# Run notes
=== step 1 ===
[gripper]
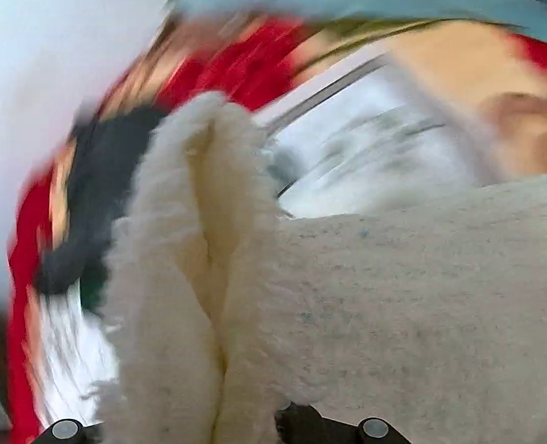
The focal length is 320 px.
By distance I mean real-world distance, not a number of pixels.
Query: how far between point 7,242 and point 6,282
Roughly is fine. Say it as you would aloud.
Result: Three hundred thirty-three millimetres
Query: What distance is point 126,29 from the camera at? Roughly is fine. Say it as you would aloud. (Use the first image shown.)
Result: Eight hundred six millimetres
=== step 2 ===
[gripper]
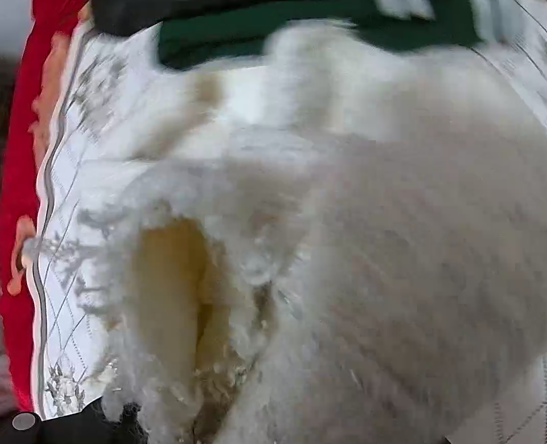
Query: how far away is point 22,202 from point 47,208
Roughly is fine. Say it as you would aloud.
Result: One hundred forty-one millimetres
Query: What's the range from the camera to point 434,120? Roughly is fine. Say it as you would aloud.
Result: One hundred ninety-five millimetres
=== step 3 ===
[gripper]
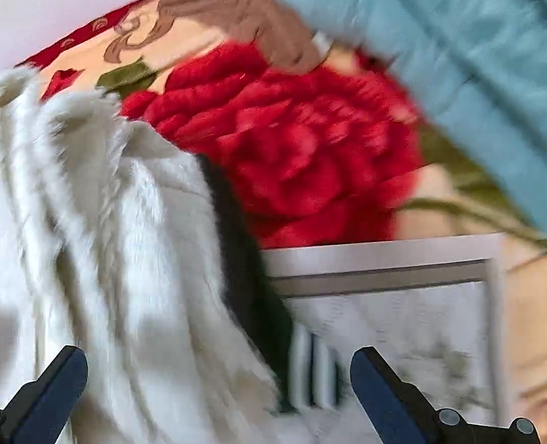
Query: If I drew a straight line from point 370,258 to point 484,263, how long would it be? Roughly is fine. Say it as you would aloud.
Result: One hundred sixty-three millimetres
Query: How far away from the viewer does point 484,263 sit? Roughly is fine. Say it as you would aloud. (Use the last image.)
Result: Three hundred forty millimetres
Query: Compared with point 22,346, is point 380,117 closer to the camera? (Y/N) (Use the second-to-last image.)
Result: Y
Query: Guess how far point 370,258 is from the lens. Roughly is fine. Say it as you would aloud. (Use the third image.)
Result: Three hundred sixty-three millimetres
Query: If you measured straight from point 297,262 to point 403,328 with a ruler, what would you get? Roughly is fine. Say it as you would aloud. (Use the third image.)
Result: One hundred fifty-one millimetres
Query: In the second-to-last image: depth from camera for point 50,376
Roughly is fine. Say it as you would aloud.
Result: Four hundred twenty-six millimetres
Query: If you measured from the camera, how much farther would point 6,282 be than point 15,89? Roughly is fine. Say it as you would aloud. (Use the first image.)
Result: Five hundred two millimetres
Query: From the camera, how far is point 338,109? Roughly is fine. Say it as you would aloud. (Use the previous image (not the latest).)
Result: Two hundred fourteen millimetres
